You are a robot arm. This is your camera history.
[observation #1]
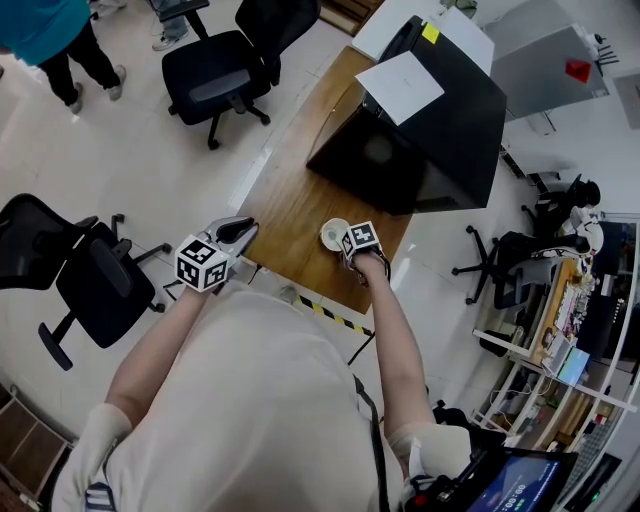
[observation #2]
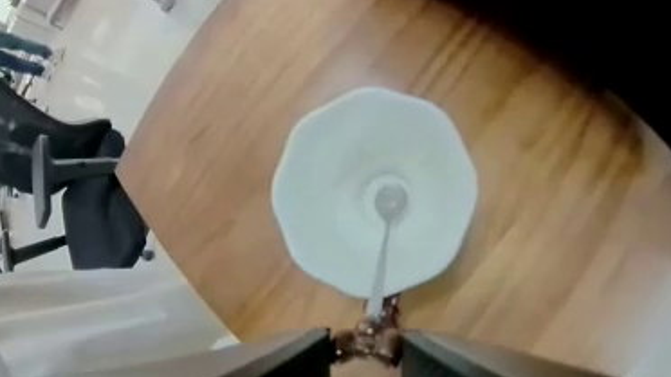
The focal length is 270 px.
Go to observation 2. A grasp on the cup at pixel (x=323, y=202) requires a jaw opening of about 10.3 cm.
